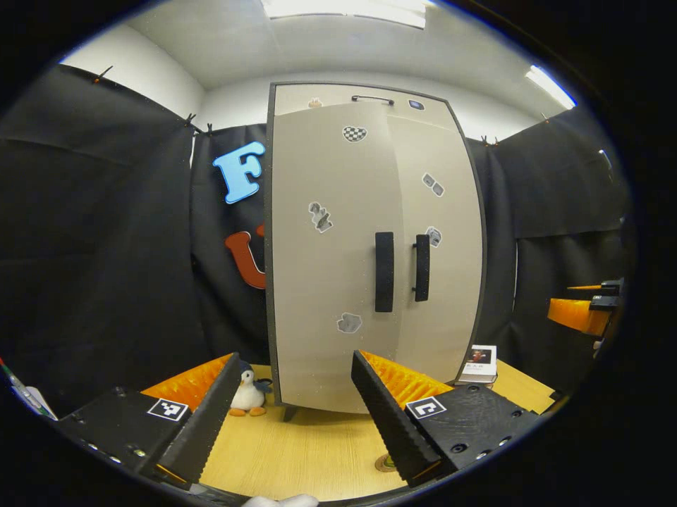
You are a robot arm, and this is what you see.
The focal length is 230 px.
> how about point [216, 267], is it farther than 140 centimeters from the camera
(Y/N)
N
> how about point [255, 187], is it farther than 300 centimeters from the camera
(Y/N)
N
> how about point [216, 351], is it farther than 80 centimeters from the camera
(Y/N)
Y
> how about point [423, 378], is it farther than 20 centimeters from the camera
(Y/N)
N
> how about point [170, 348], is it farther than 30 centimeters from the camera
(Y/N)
Y
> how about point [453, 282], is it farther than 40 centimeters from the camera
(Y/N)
Y
